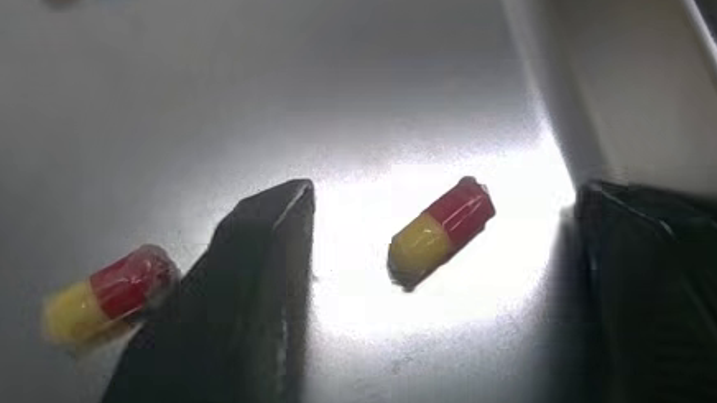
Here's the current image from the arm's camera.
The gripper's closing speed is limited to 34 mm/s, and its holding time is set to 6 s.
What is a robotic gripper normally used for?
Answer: It is normally used for grasping, holding and moving objects.
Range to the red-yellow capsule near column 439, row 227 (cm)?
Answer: Approx. 9.9 cm.
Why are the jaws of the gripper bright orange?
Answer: The jaws of the gripper are not bright orange; they are dark, nearly black.
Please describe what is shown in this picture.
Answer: Two red and yellow capsules lie on a shiny grey surface, with one of them between the dark jaws of a gripper.
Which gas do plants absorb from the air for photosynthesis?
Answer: Carbon dioxide
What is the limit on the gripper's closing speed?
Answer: 34 mm/s
